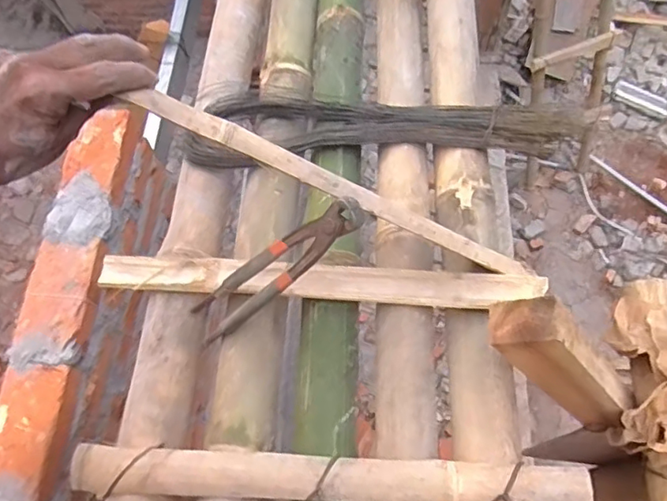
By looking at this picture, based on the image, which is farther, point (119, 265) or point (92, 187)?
point (92, 187)

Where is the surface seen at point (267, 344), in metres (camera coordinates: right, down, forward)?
(-0.065, 0.092, 0.564)

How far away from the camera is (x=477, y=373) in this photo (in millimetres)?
527

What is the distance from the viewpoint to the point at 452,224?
1.986ft

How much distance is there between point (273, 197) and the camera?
627 mm

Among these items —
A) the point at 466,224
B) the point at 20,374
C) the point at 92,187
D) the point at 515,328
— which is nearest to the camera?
the point at 515,328

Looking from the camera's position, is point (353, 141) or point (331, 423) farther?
point (353, 141)

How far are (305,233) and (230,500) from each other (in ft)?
0.786

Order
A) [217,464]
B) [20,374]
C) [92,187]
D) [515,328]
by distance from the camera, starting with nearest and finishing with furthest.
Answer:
[515,328] → [217,464] → [20,374] → [92,187]

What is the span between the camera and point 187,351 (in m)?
0.572

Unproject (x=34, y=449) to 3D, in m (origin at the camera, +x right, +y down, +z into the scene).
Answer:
(-0.350, 0.232, 0.668)

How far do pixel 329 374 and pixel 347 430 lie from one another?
5.3 cm

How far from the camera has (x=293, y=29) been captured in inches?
28.84

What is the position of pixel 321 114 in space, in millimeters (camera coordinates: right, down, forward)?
(-14, -158, 665)

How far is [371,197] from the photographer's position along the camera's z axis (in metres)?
0.495

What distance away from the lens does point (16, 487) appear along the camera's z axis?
2.141 feet

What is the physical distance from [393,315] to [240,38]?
16.87 inches

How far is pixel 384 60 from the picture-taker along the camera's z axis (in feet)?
2.298

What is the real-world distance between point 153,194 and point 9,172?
53.9 cm

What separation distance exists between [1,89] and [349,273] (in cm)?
32.3

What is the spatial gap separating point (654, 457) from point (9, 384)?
72.5cm

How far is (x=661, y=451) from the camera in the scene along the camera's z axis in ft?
1.805

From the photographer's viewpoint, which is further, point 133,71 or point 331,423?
point 331,423
